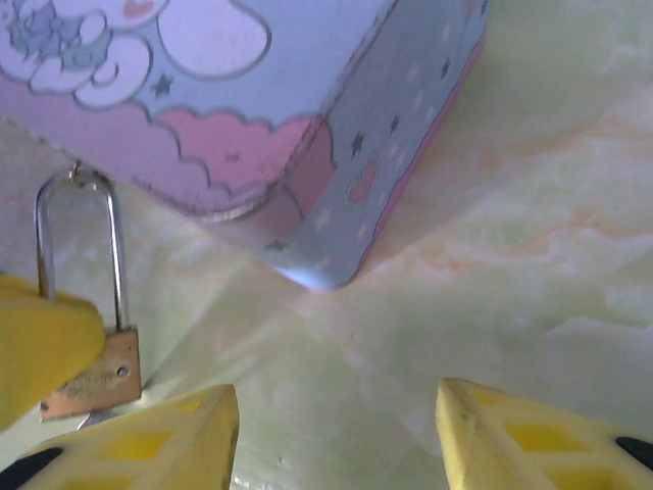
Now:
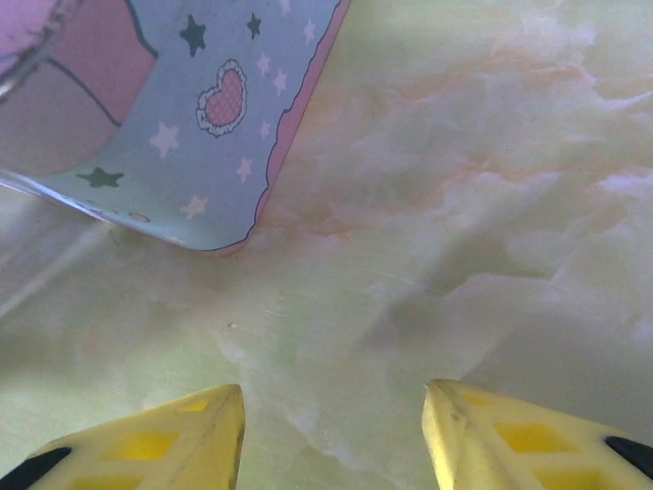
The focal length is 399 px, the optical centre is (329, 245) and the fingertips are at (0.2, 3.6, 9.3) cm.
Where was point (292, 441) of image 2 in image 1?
[404, 440]
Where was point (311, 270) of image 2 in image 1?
[427, 297]
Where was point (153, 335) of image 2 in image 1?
[284, 337]
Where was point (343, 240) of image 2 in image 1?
[455, 274]
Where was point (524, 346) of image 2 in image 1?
[617, 385]
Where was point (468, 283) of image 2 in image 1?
[567, 324]
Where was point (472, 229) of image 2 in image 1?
[574, 277]
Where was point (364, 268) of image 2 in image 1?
[474, 301]
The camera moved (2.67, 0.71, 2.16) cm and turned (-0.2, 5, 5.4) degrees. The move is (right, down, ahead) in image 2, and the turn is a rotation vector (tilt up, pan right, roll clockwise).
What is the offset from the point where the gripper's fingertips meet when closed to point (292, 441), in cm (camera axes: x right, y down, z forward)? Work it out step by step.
Same point in image 1: (404, 440)
Lens distortion: small
Corrected for the turn = (404, 440) rotated by (0.2, -5, -5.4) degrees = (386, 429)
Shift in x = 386 - 292 = 94 px
Pixels from centre = 386 - 329 = 57 px
Depth = (focal length · move right - pixels from centre · move ahead) / shift = (399 · 2.67 - 57 · 2.16) / 94 = (1065.33 - 123.12) / 94 = 942.21 / 94 = 10.0 cm
Right of the camera = (x - centre x) · depth / focal length = (292 - 329) · 10.0 / 399 = -0.9 cm
Down from the camera = (y - centre y) · depth / focal length = (441 - 245) · 10.0 / 399 = 4.9 cm
Offset = (right, down, depth) - fingertips = (-0.9, 4.9, 10.0) - (0.2, 3.6, 9.3) = (-1.1, 1.3, 0.7) cm
Between the fingers? maybe
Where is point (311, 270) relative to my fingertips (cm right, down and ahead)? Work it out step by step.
Same point in image 1: (427, 297)
Lens distortion: small
Corrected for the turn = (427, 297) rotated by (0.2, -5, -5.4) degrees = (395, 287)
Shift in x = 395 - 311 = 84 px
Pixels from centre = 395 - 329 = 66 px
Depth = (focal length · move right - pixels from centre · move ahead) / shift = (399 · 2.67 - 66 · 2.16) / 84 = (1065.33 - 142.56) / 84 = 922.77 / 84 = 11.0 cm
Right of the camera = (x - centre x) · depth / focal length = (311 - 329) · 11.0 / 399 = -0.5 cm
Down from the camera = (y - centre y) · depth / focal length = (270 - 245) · 11.0 / 399 = 0.7 cm
Offset = (right, down, depth) - fingertips = (-0.5, 0.7, 11.0) - (0.2, 3.6, 9.3) = (-0.7, -2.9, 1.7) cm
Between the fingers? no
